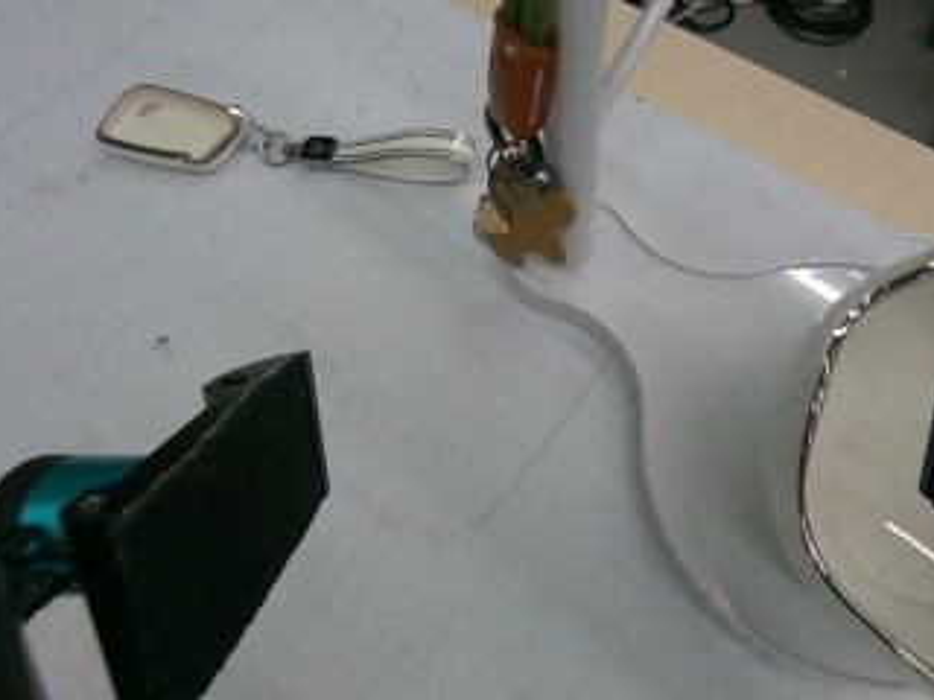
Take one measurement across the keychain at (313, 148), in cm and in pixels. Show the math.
Actual size ≈ 18.9 cm
Edge pixels: (105, 118), (469, 172)
Apparent size = √((469 - 105)² + (172 - 118)²) = 368 px
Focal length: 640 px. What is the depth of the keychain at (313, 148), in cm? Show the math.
Depth = focal length × actual size / apparent size = 640 × 18.9 / 368 = 32.9 cm
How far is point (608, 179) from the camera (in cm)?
31.9
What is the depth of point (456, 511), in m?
0.248
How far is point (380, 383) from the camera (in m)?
0.271
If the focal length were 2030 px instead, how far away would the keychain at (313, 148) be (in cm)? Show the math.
Depth = focal length × actual size / apparent size = 2030 × 18.9 / 368 = 104.3 cm
